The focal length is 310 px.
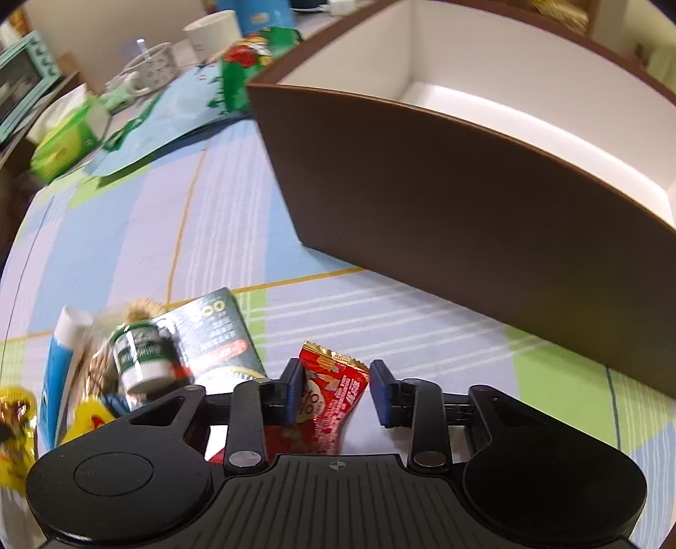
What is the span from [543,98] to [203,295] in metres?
0.359

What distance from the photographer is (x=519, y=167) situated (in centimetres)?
8.1

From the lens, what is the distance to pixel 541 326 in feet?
0.505

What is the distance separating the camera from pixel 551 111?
0.752 feet

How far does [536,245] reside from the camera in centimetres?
10.5

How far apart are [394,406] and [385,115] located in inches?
3.76

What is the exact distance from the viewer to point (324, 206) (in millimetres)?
156

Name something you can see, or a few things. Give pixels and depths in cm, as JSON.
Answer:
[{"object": "brown box", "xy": [464, 202], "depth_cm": 10.8}, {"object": "red packet", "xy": [333, 392], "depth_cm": 14.3}]

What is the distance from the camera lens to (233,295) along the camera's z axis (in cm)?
19.6

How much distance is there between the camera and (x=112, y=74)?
790 mm

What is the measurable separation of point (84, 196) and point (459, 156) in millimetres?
413

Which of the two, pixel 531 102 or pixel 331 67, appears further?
pixel 531 102

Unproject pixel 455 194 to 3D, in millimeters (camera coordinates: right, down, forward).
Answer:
(43, -36, 107)

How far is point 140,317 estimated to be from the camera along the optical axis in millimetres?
189

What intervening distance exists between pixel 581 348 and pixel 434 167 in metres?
0.147

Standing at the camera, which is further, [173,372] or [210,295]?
[210,295]

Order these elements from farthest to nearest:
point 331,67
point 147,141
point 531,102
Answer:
point 147,141
point 531,102
point 331,67

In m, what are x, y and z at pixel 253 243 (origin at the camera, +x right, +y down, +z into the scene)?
(-0.059, -0.034, 0.215)
